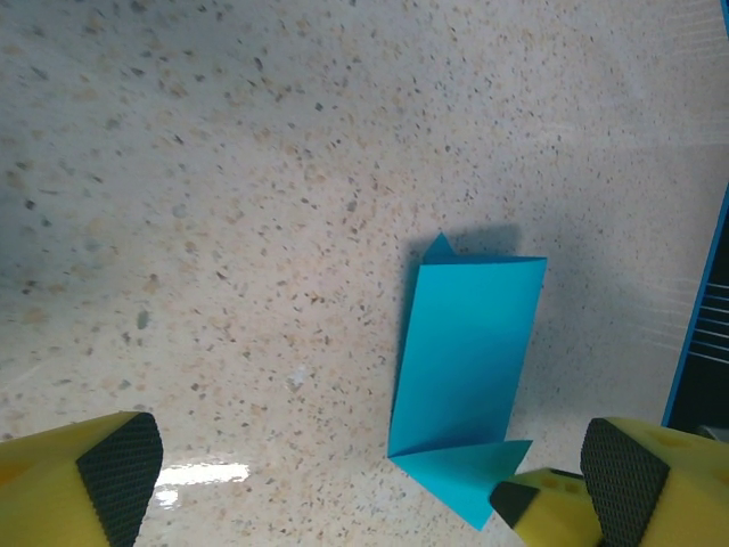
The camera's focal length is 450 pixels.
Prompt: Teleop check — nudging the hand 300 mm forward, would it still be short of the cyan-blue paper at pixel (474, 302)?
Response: Nope

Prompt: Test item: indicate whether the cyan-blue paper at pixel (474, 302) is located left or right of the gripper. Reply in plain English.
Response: Looks like right.

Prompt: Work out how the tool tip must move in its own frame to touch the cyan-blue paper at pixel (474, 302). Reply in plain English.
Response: Move the gripper 53 mm right, 44 mm down and 129 mm forward.

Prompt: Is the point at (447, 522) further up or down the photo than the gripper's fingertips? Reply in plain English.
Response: In the photo, the point at (447, 522) appears further down.

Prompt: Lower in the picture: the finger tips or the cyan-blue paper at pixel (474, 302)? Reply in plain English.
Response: In the picture, the finger tips appear lower than the cyan-blue paper at pixel (474, 302).

